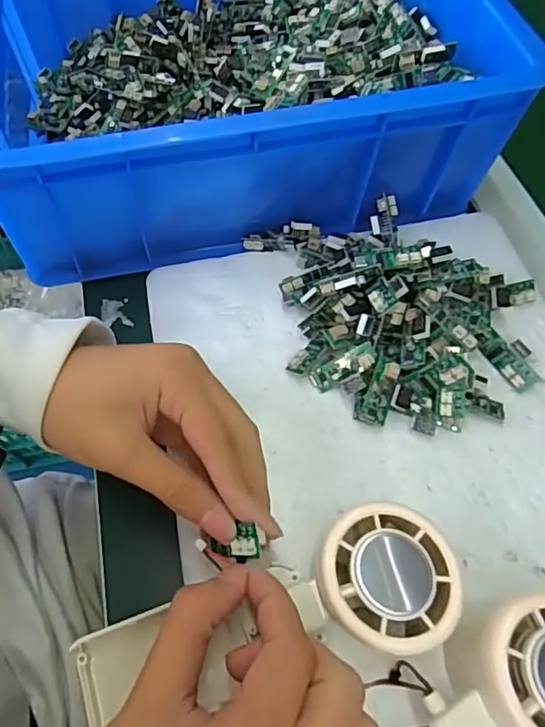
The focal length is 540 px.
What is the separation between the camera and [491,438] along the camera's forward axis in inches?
12.91

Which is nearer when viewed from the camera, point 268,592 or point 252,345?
point 268,592

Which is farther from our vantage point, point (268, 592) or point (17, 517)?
point (17, 517)

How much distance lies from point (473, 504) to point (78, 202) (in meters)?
0.278

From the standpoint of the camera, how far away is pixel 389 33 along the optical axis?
37.6cm

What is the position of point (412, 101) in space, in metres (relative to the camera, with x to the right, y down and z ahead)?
(0.073, -0.144, 0.289)

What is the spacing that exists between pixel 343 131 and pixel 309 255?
0.089 metres

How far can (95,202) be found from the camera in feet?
1.017

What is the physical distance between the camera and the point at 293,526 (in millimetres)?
301

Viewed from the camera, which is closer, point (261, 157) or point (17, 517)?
point (261, 157)

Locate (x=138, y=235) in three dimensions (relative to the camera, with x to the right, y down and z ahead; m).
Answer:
(-0.093, -0.090, 0.349)

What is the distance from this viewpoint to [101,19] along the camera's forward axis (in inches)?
16.25

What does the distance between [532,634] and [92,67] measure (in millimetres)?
434

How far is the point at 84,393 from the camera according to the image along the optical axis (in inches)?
9.84

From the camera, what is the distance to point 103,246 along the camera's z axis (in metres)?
0.351

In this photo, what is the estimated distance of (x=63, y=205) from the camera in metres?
0.305

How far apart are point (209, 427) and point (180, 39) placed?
1.153ft

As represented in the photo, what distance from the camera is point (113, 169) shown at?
28.6cm

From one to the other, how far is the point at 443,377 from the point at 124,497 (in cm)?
19.5

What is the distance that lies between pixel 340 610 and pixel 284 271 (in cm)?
20.7

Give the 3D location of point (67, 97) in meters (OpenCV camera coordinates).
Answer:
(-0.168, -0.219, 0.394)

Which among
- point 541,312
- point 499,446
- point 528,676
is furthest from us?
point 541,312

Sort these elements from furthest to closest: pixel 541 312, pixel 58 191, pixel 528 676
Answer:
pixel 541 312, pixel 58 191, pixel 528 676
